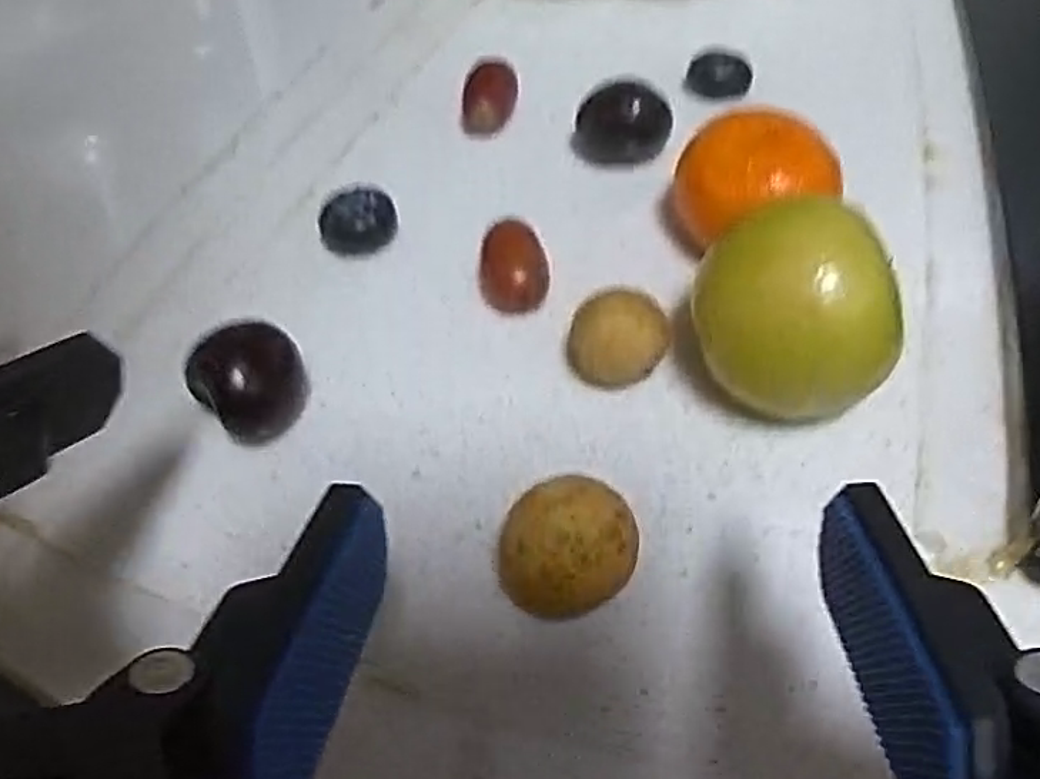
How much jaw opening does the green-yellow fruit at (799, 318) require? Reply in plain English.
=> 4.3 centimeters
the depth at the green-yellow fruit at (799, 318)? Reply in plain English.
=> About 17.0 centimeters from the camera.
